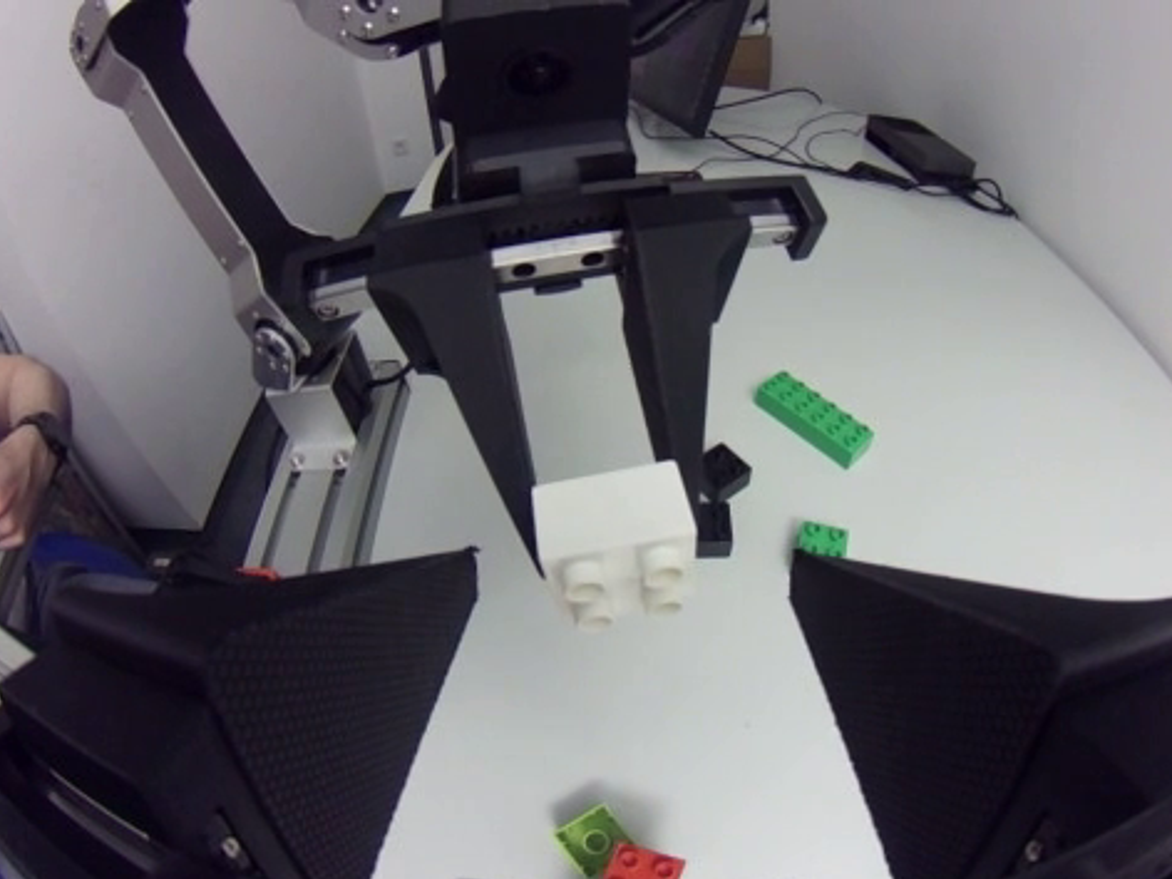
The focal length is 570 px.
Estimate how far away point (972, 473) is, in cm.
39.7
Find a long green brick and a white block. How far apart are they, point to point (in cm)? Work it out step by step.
Long green brick: pixel (808, 413), depth ~ 41.9 cm
White block: pixel (617, 520), depth ~ 11.2 cm
Gap across the image ~ 13.4 cm
Depth gap = 41.9 - 11.2 = 30.7 cm
Distance = sqrt(gap across the image**2 + depth gap**2) = sqrt(13.4**2 + 30.7**2) = 33.5 cm
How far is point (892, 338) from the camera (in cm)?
51.7
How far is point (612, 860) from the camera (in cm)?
19.1
